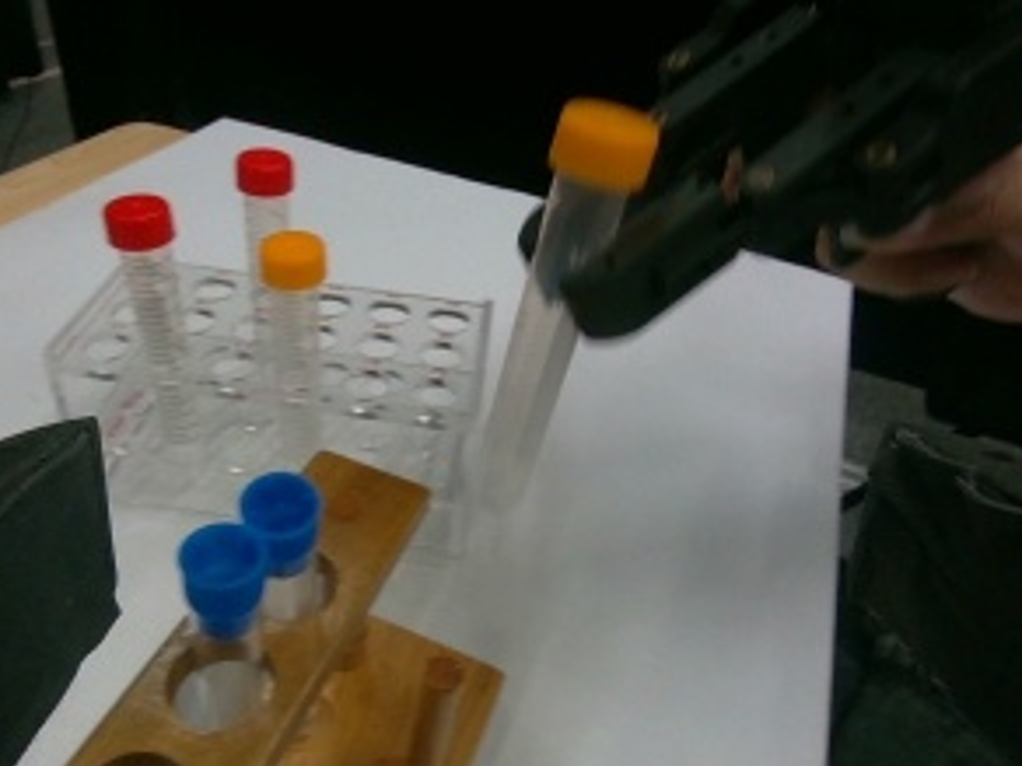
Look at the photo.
> Turn the image a quarter turn anticlockwise: which of the orange cap near [607, 134] or the blue cap near [278, 498] is then nearer the right-hand edge?
1. the blue cap
2. the orange cap
1
> To crop this photo so the blue cap near [278, 498] is cut out but the orange cap near [607, 134] stays in, which side should be trimmed: left or right?
1. right
2. left
2
> In a NumPy image array indexed as img[row, col] with row 0 at the top, is the row index of the blue cap near [278, 498] larger than that of the orange cap near [607, 134]?
1. yes
2. no
1
> Claim one: the blue cap near [278, 498] sits left of the orange cap near [607, 134]. Claim two: the blue cap near [278, 498] sits right of the orange cap near [607, 134]. Which claim is true, the second claim or the first claim?
1. the second claim
2. the first claim
2
